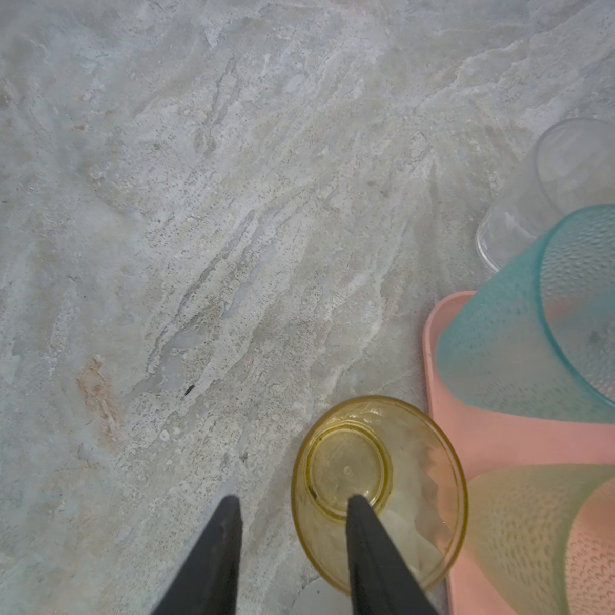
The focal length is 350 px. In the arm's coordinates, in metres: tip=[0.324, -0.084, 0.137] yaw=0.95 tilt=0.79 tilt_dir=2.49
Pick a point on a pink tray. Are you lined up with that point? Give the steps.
Pink tray: at (495, 441)
Where the gripper would land if lowered vertically: (288, 472)
Gap right in the picture ≈ 0.133 m
Gap up in the picture ≈ 0.017 m
Picture right, in the arm's axes = (cos(yaw), sin(yaw)) = (cos(0.95), sin(0.95)) = (0.582, 0.813)
Picture up, in the arm's axes = (-sin(yaw), cos(yaw)) = (-0.813, 0.582)
Move = gap right × picture right + gap up × picture up = 0.133 × (0.582, 0.813) + 0.017 × (-0.813, 0.582) = (0.064, 0.118) m
Target = tip + move = (0.324, -0.084) + (0.064, 0.118) = (0.388, 0.034) m
Length of the move = √(0.064² + 0.118²) = 0.134 m
Lined up (within 0.02 m)? 0.134 ≥ 0.02, so no
